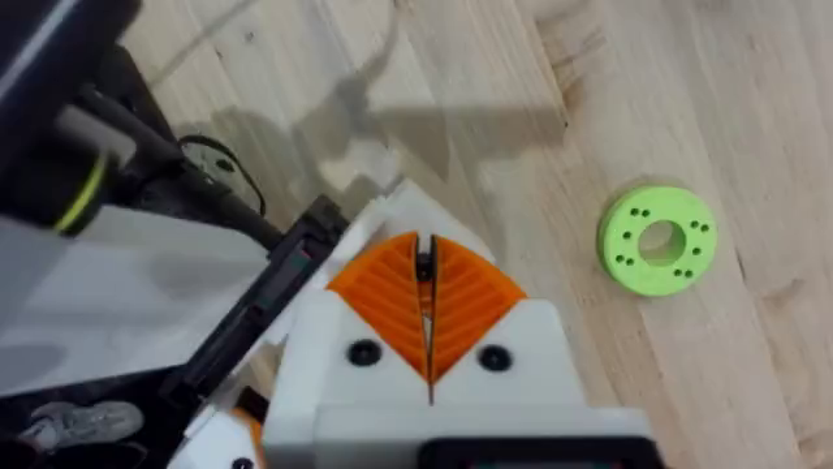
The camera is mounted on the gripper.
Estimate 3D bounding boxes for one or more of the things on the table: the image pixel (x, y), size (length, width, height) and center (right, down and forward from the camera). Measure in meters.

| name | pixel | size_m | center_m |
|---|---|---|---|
| green plastic ring | [672, 267] | [0.090, 0.085, 0.021] | [0.188, 0.003, 0.379] |

